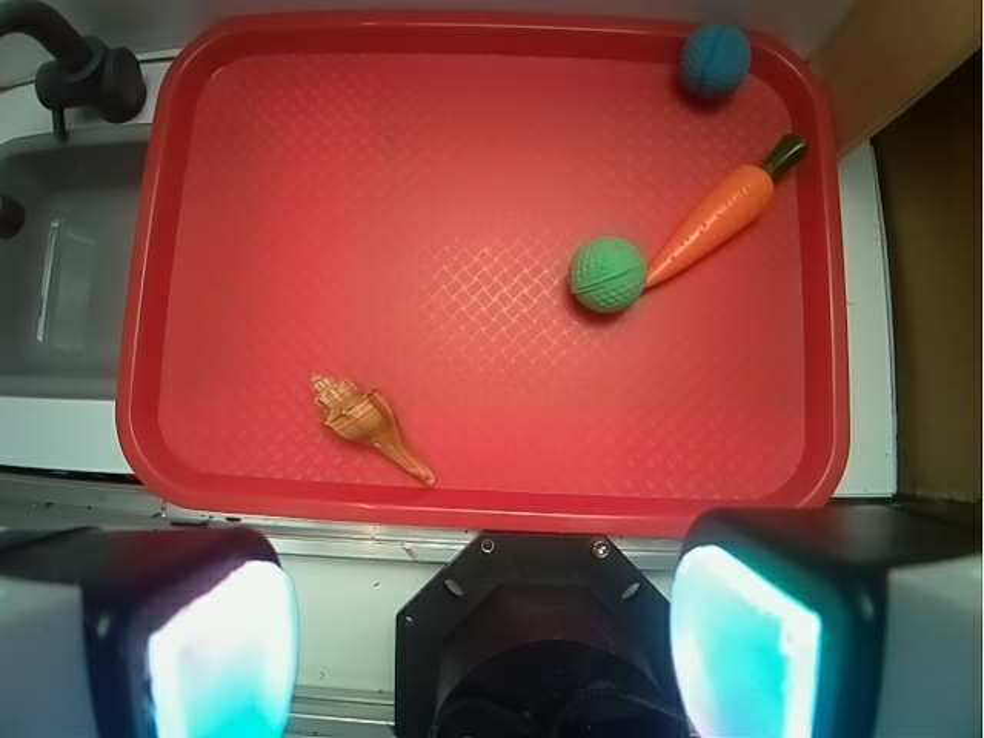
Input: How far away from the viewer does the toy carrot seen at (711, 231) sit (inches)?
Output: 11.1 inches
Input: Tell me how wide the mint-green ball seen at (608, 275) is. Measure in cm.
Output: 4.1 centimetres
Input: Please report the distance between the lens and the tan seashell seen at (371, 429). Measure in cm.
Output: 28.1 centimetres
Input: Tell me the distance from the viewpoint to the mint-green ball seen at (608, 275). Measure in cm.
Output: 27.3 centimetres
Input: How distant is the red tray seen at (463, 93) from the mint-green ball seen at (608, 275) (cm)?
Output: 15.0 centimetres
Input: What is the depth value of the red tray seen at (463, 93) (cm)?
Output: 31.1 centimetres
